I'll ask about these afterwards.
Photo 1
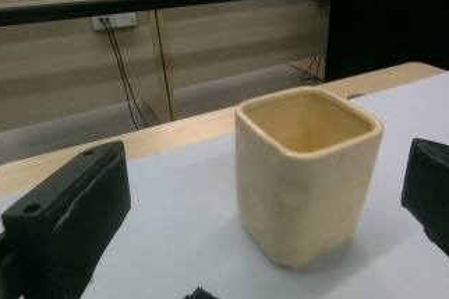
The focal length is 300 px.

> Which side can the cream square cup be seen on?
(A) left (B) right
B
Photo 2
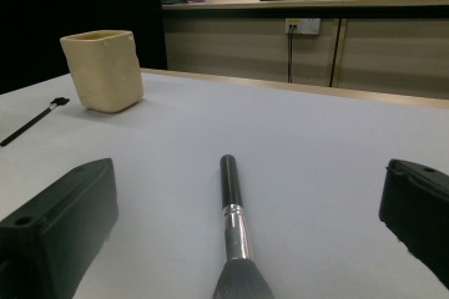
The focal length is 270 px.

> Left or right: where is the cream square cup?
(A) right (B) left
B
